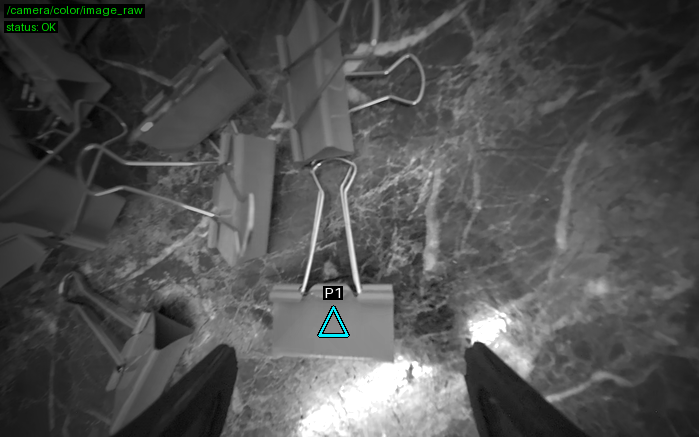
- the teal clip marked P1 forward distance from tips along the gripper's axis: 1cm
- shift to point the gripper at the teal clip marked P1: left by 1cm, then up by 1cm
